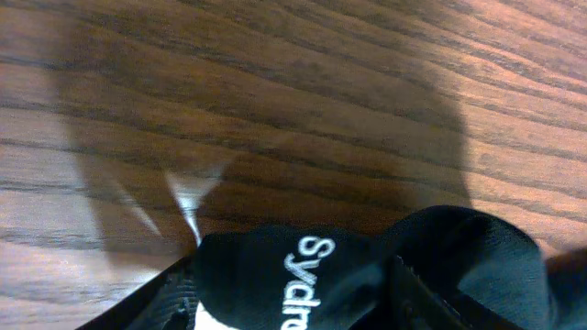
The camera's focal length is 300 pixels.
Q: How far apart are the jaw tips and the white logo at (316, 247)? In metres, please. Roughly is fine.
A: It's 0.02 metres.
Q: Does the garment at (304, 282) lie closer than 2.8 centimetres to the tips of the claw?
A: Yes
